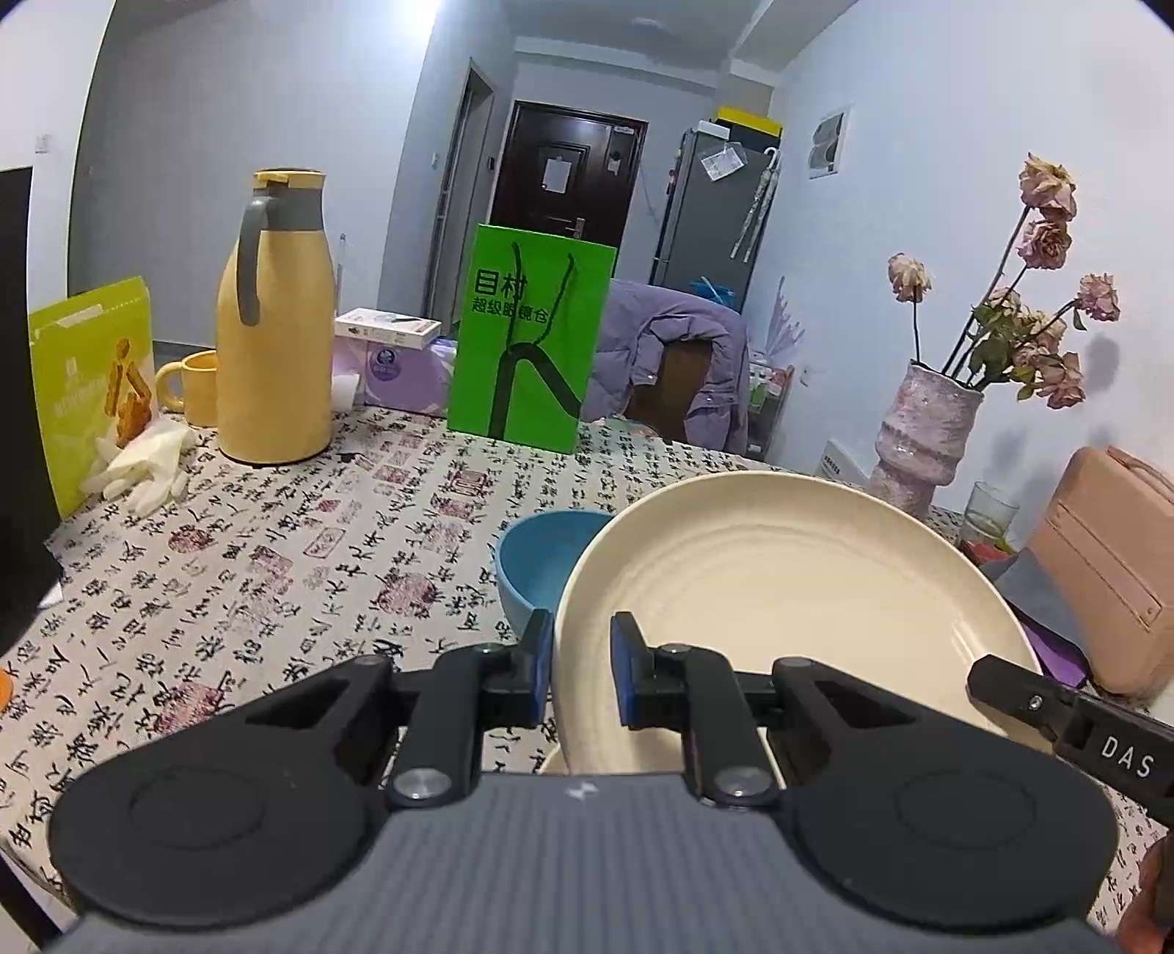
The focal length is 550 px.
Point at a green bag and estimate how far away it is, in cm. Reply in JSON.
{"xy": [536, 293], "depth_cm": 63.2}
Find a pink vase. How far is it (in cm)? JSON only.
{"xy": [927, 425], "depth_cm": 63.7}
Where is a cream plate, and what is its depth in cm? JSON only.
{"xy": [756, 568], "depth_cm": 20.8}
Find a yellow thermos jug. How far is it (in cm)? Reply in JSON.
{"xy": [275, 306], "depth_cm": 45.4}
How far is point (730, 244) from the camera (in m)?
2.882
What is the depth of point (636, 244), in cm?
448.0
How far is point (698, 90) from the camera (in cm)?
378.1
